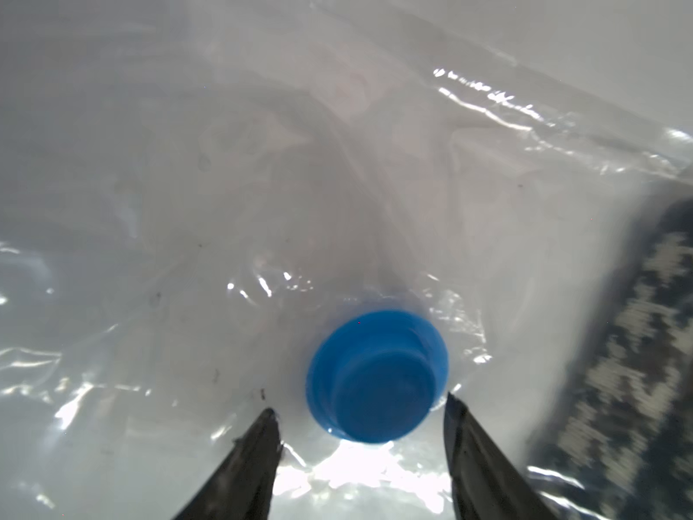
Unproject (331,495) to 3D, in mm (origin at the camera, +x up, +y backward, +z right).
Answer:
(-86, -116, -5)

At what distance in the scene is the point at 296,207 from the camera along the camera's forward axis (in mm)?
111

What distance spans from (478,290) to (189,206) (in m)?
0.115

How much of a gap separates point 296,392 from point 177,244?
2.63 inches

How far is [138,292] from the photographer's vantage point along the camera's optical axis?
0.107m

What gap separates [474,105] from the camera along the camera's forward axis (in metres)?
0.115

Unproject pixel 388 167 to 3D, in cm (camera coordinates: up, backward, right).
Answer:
(3.4, -11.3, 1.7)

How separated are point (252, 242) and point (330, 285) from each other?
33 mm

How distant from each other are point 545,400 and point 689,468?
4.4 centimetres

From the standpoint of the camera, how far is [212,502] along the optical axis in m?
0.063

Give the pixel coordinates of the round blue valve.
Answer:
(376, 374)

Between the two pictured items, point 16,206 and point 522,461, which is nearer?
point 16,206

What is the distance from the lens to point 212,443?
0.111 m

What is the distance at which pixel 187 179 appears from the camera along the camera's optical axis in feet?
0.351

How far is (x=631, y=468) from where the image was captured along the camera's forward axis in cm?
10.5

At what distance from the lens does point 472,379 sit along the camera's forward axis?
0.120 m

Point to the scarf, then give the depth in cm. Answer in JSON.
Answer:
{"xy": [668, 360], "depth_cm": 10.3}

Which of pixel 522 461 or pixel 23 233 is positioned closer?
pixel 23 233
